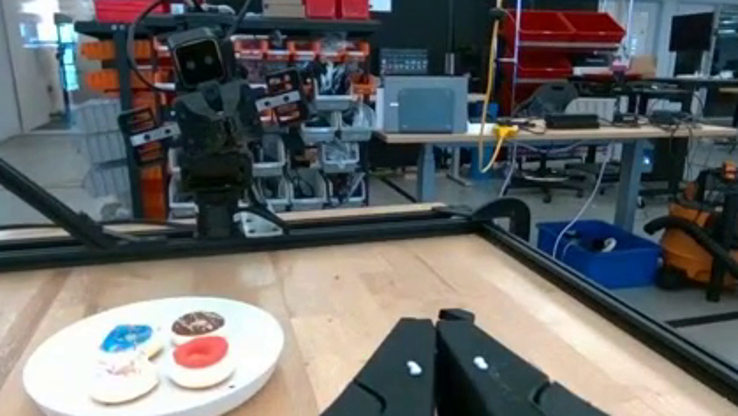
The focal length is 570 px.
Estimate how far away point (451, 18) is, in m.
4.173
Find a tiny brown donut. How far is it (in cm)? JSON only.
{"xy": [194, 325], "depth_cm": 50.0}
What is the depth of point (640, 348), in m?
0.509
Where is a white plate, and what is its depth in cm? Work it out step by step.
Location: (171, 408)
Endpoints: (25, 385), (280, 349)
Span in the image = √((280 − 25)² + (385 − 349)²) = 258 px
Real span ≈ 18.3 cm
Depth = focal length × real span / span in the image = 570 × 18.3 / 258 = 40.4 cm
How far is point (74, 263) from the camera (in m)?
0.701
